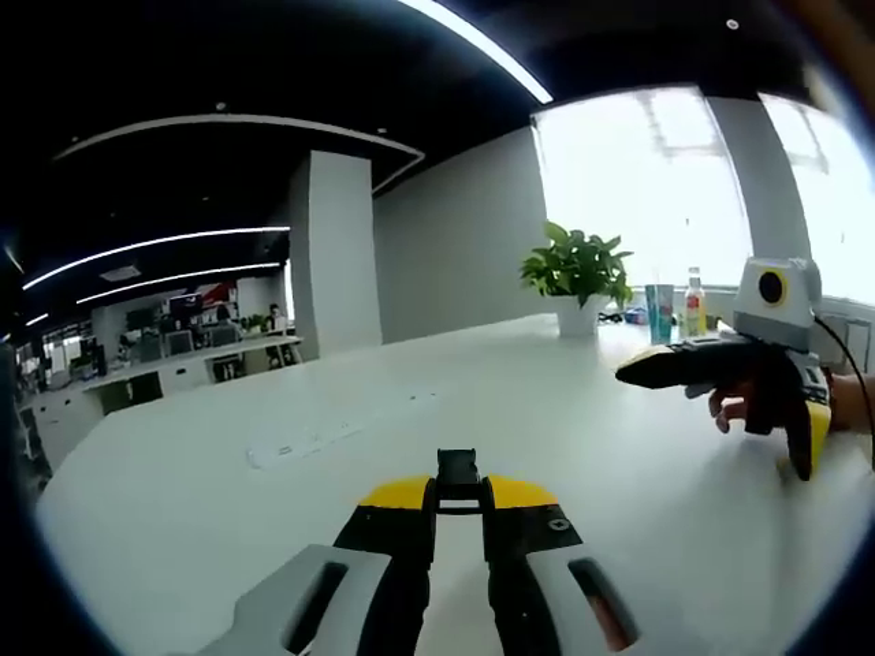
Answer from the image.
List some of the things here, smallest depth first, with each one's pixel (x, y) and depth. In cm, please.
1. plastic drink bottle: [695, 316]; 57.5 cm
2. teal cup: [659, 298]; 62.0 cm
3. potted green plant: [583, 272]; 77.0 cm
4. computer monitor: [220, 335]; 285.0 cm
5. potted green plant: [257, 323]; 399.2 cm

